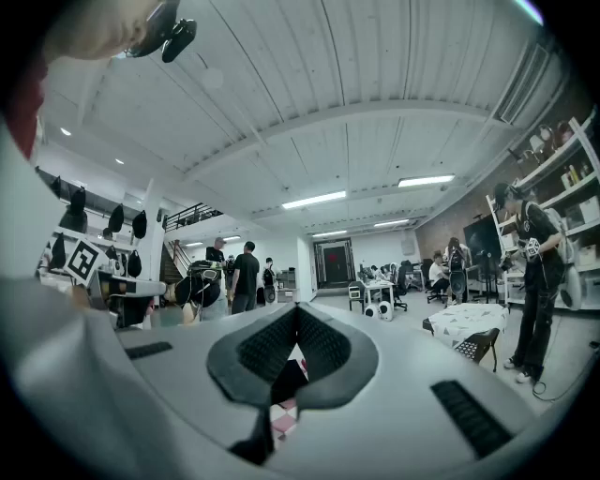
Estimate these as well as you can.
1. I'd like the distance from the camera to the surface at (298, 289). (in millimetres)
It's 4123 millimetres away.
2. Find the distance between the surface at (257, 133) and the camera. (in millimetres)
The camera is 1306 millimetres from the surface at (257, 133).
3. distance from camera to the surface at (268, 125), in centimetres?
It's about 144.8 centimetres away.
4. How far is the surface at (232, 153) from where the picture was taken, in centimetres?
157.5 centimetres or so.
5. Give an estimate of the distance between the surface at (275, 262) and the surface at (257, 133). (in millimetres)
That's roughly 3845 millimetres.
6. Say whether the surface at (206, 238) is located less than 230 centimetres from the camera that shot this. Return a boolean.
False
